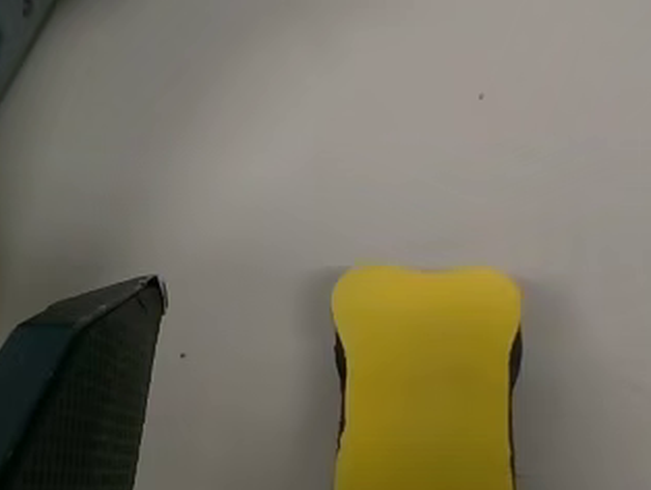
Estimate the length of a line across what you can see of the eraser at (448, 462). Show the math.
Physical size ≈ 3.3 cm
Opposite edges: (337, 460), (513, 464)
Size in pixels = √((513 − 337)² + (464 − 460)²) = 176 px
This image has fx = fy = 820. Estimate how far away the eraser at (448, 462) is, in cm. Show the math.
Distance = focal length × physical size ÷ size in pixels = 820 × 3.3 ÷ 176 = 15.4 cm
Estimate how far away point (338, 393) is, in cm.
17.4
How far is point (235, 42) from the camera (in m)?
0.221
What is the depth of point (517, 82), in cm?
21.2
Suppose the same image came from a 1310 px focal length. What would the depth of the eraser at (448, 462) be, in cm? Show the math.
Distance = focal length × physical size ÷ size in pixels = 1310 × 3.3 ÷ 176 = 24.6 cm
